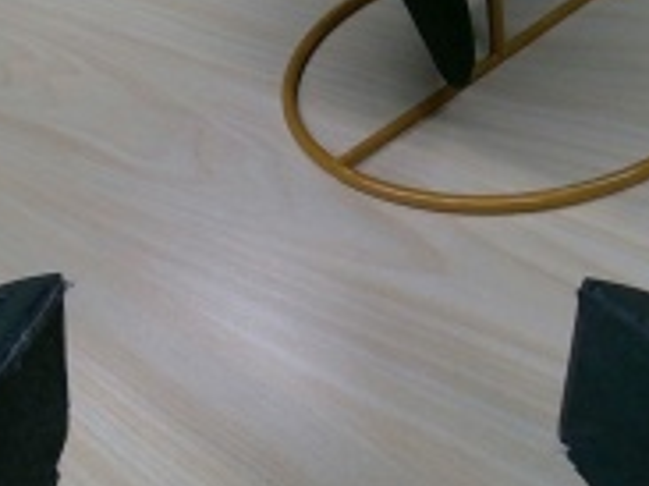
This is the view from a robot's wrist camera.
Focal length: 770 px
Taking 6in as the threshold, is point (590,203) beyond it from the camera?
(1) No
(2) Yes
2

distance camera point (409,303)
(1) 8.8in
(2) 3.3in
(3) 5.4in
1

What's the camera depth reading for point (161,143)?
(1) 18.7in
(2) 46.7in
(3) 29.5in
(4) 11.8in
4

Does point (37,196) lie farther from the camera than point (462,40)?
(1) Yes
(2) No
1

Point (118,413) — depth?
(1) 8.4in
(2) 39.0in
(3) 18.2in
1

